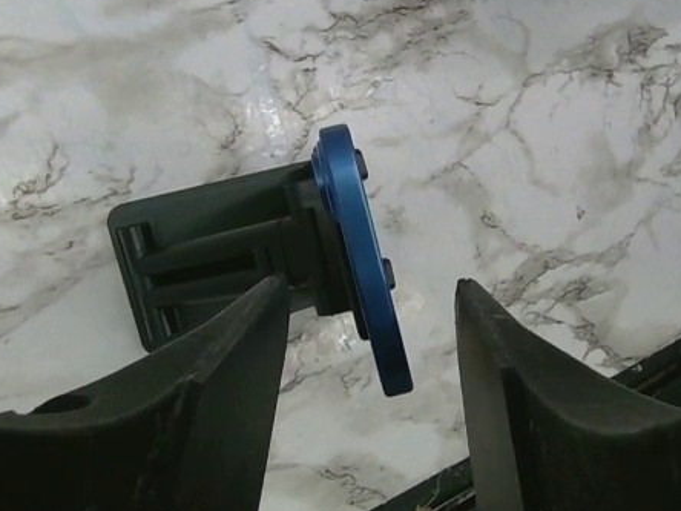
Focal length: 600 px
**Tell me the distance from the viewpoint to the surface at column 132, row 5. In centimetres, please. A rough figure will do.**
28 cm.

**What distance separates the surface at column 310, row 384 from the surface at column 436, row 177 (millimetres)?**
130 mm.

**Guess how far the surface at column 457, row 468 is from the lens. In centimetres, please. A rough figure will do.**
34 cm.

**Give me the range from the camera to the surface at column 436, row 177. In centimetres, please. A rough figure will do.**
33 cm.

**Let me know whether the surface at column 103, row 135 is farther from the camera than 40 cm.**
No.

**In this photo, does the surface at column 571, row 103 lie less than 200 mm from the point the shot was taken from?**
No.

